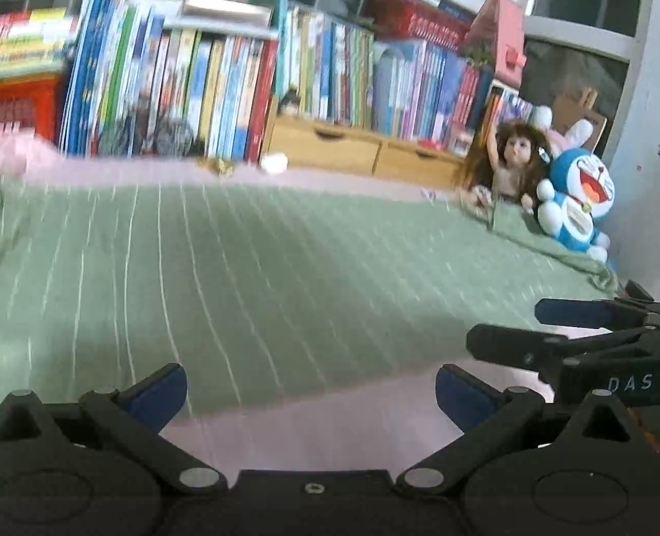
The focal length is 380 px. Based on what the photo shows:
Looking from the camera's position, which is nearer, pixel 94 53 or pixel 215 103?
pixel 94 53

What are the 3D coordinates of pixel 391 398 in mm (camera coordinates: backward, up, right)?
(-254, -89, 43)

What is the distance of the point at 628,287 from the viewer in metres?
0.587

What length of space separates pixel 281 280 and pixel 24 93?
493mm

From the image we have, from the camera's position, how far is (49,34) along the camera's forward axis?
0.384 metres

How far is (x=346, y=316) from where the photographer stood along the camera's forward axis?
1.060ft

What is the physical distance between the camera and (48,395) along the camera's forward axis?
16.8 centimetres

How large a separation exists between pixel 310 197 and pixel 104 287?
1.133 ft

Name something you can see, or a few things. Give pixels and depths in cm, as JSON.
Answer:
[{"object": "gold wrapper", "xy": [220, 167], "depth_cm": 56.6}, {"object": "blue plush", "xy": [576, 202], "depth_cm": 66.2}, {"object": "doll", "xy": [512, 166], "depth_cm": 76.5}, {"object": "crumpled white paper", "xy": [274, 162], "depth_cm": 62.2}]

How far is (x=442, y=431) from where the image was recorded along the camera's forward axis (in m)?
0.239

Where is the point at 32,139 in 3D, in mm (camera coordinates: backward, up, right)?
(-435, 198, -445)

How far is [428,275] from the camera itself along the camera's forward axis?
431 mm

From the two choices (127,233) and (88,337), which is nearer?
(88,337)

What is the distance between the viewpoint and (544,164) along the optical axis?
71.9 cm

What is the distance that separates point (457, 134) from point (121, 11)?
0.738 m

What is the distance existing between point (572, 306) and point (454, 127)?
71.9 cm

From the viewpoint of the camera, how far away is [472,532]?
0.150ft

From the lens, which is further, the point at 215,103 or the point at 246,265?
the point at 215,103
